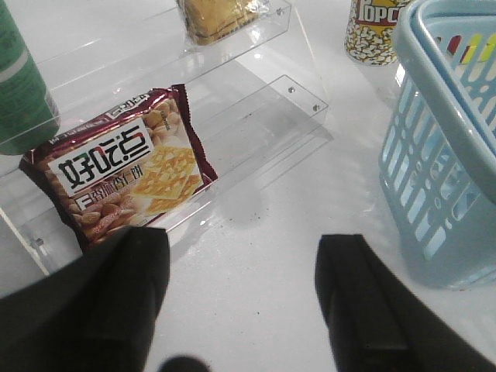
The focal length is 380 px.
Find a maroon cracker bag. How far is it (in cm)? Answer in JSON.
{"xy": [122, 168], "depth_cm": 32.5}
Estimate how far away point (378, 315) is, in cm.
7.8
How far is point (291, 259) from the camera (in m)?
0.38
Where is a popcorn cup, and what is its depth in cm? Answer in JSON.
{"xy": [373, 17], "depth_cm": 50.4}
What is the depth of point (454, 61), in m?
0.37
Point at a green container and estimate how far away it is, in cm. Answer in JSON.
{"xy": [28, 110], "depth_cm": 29.7}
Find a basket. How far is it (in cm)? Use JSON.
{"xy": [438, 155], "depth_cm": 29.9}
